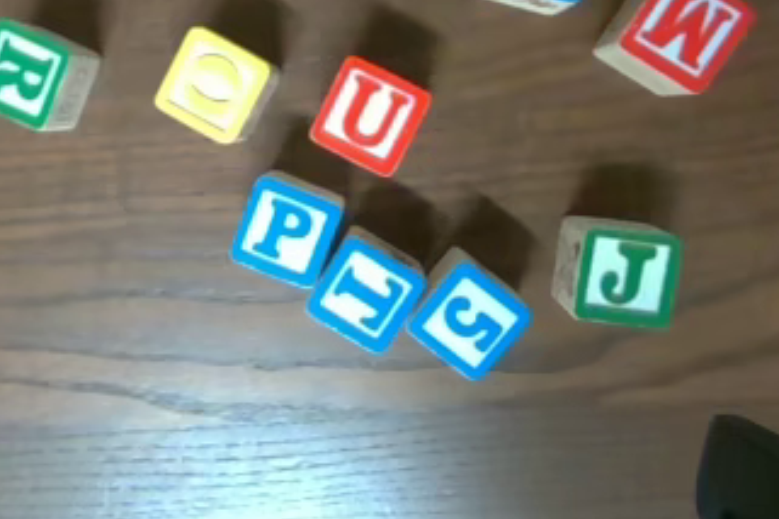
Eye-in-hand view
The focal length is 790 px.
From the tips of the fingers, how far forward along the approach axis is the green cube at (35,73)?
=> roughly 18.9 centimeters
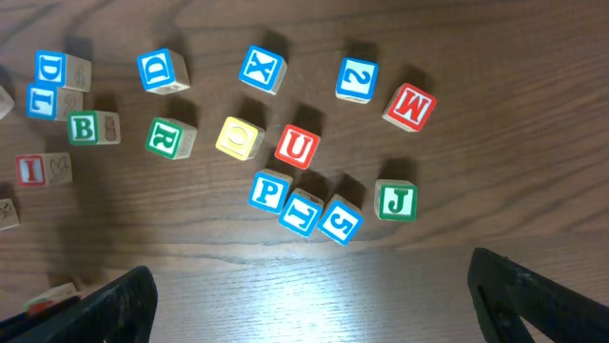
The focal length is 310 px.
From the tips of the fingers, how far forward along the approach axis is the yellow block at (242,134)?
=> roughly 18.1 centimeters
